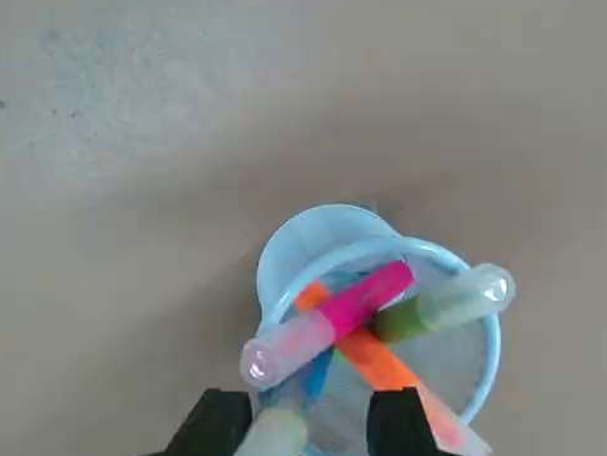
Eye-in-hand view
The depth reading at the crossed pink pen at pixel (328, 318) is 6.8in.
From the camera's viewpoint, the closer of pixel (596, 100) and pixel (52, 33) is pixel (52, 33).
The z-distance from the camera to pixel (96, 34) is 8.8in.
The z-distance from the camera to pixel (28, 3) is 8.6in.
